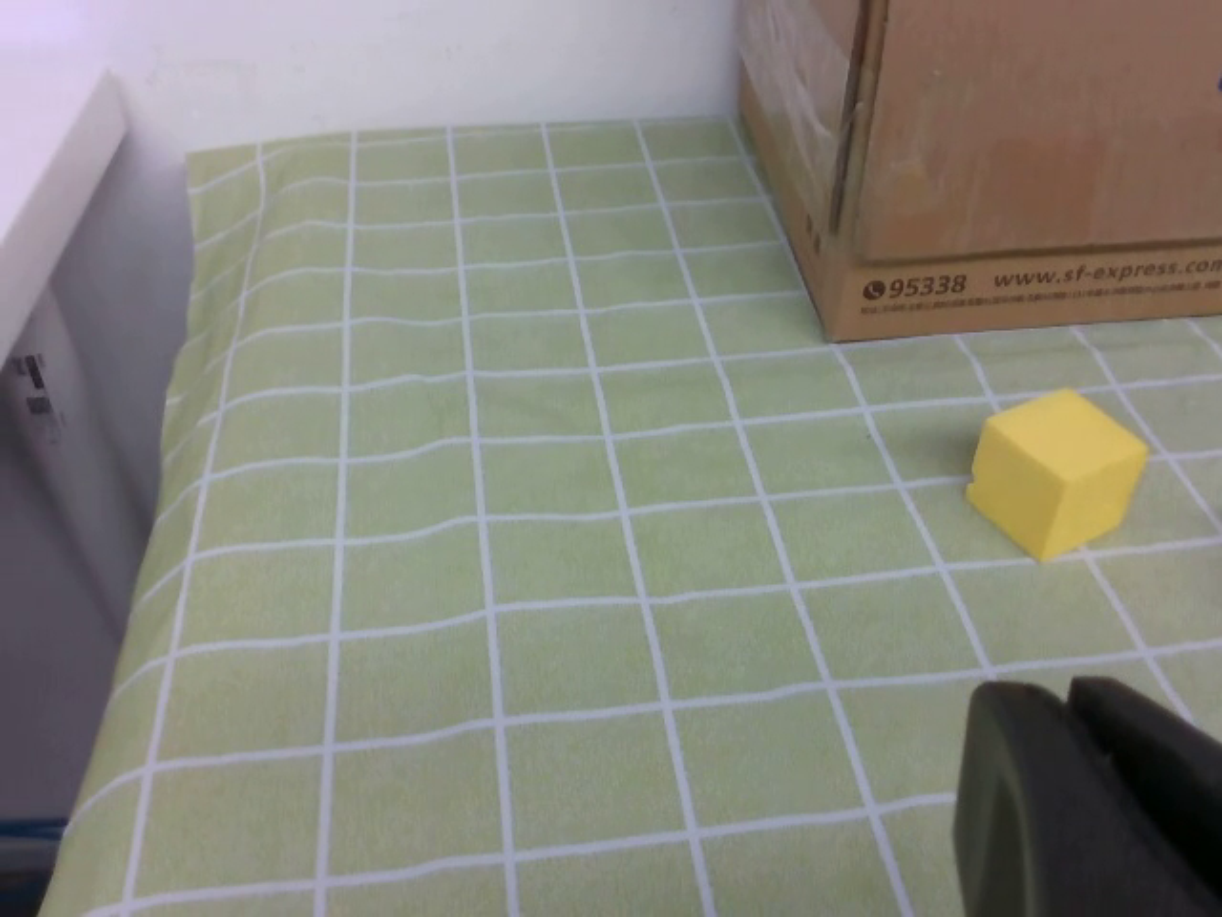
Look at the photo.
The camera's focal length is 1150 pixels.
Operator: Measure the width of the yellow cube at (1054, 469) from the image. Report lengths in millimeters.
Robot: 55 millimeters wide.
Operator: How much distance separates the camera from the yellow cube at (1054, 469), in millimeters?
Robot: It's 358 millimeters away.
